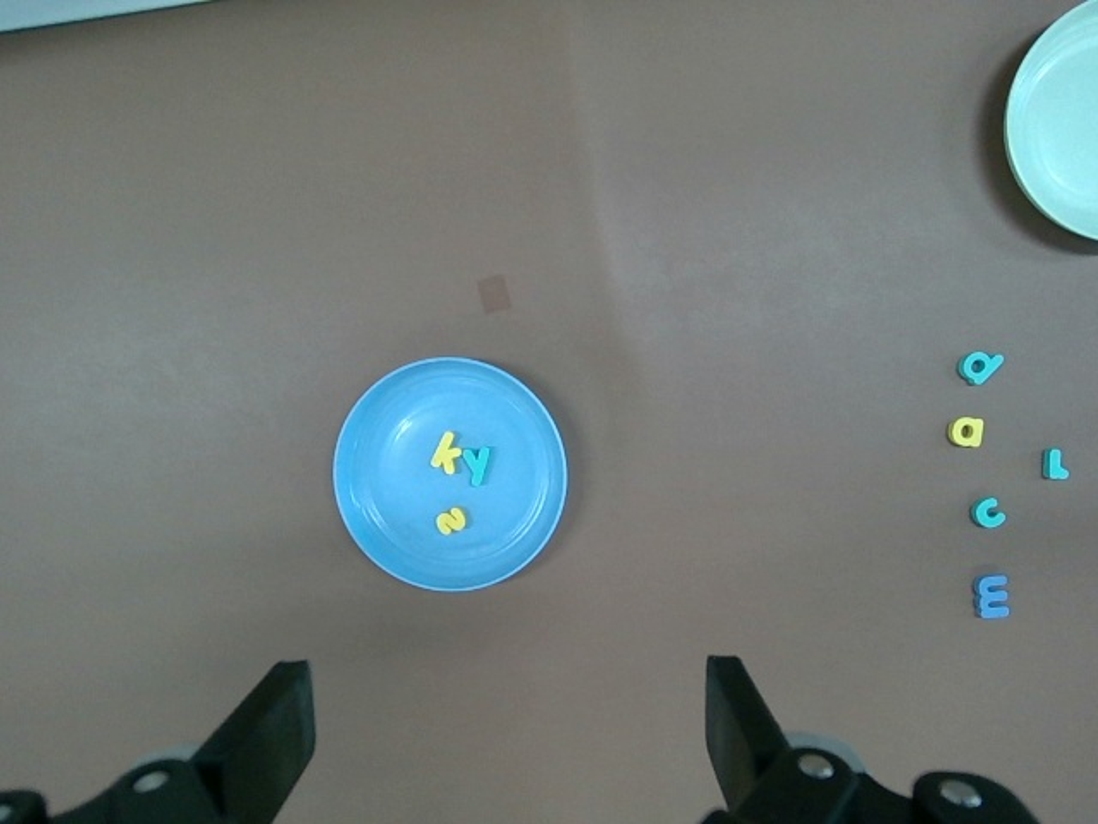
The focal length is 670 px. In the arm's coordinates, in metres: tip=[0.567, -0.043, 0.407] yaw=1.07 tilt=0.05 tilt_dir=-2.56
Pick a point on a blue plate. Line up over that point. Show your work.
Blue plate: at (395, 496)
Spot straight below the gripper: (565, 464)
Gap right in the image ≈ -0.149 m
Gap up in the image ≈ -0.027 m
Image right, in the arm's axes = (cos(yaw), sin(yaw)) = (cos(1.07), sin(1.07)) = (0.480, 0.877)
Image up, in the arm's axes = (-sin(yaw), cos(yaw)) = (-0.877, 0.480)
Move = gap right × image right + gap up × image up = -0.149 × (0.480, 0.877) + (-0.027) × (-0.877, 0.480) = (-0.048, -0.144) m
New position = tip + move = (0.567, -0.043) + (-0.048, -0.144) = (0.519, -0.187) m
Distance to move = √((-0.048)² + (-0.144)²) = 0.152 m
Lined up before the move (within 0.02 m)? 0.152 ≥ 0.02, so no
